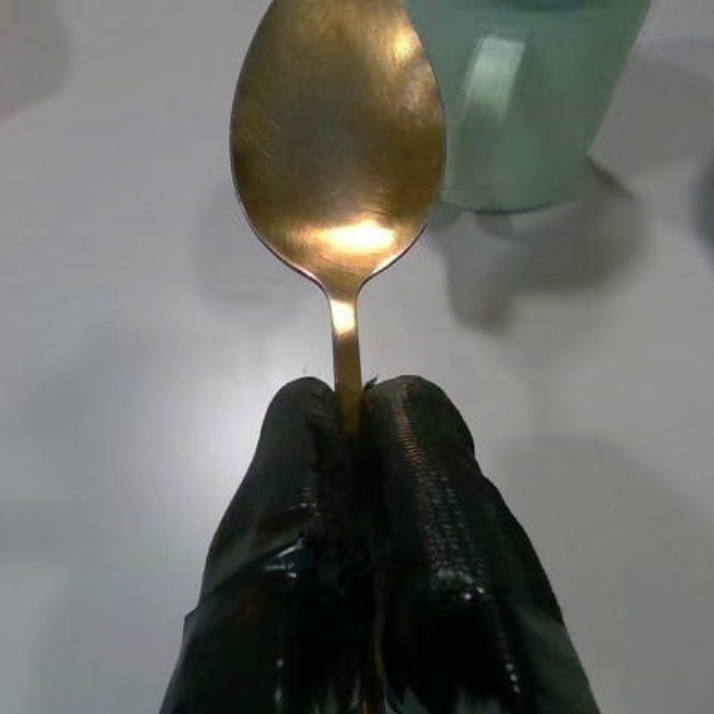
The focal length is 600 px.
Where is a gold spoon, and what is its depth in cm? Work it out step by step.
Pixel: (338, 142)
Edges: (243, 208), (427, 208)
Size in the image = 427 - 243 = 184 px
True size ≈ 3.6 cm
Distance from the camera = focal length * true size / size in the image = 600 * 3.6 / 184 = 11.7 cm
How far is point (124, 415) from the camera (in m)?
0.17
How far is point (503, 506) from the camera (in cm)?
6.8
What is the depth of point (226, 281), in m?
0.20
